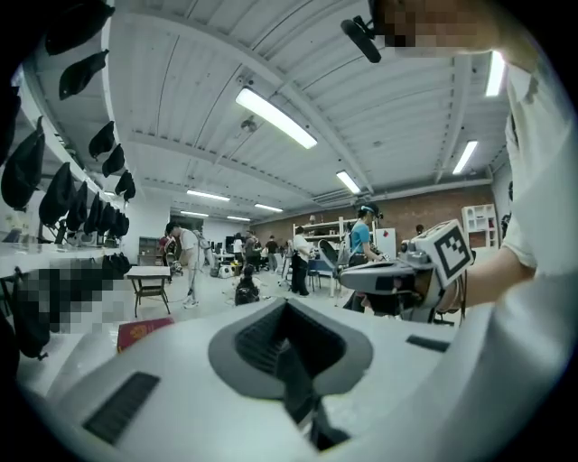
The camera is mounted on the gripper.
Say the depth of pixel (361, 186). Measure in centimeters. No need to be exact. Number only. 371
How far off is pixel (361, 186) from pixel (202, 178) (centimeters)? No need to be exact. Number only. 457
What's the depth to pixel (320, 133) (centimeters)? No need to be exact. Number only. 165
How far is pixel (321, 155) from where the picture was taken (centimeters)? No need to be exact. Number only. 253
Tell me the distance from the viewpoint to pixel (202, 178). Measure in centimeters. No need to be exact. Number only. 322
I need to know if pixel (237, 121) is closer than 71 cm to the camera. No.
